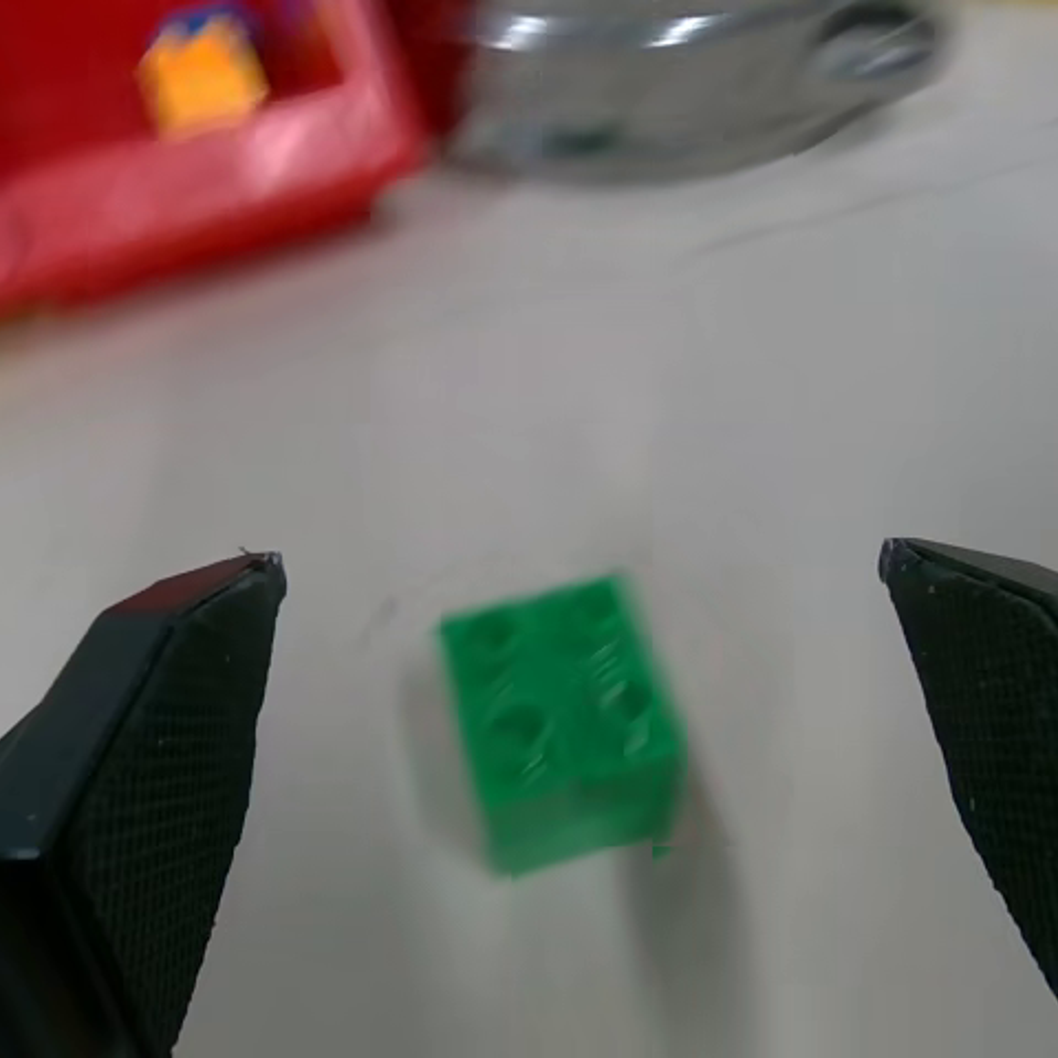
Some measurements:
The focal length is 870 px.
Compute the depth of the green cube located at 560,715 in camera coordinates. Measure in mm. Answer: 140 millimeters.
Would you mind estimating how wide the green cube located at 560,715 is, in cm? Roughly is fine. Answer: Roughly 3 centimeters.
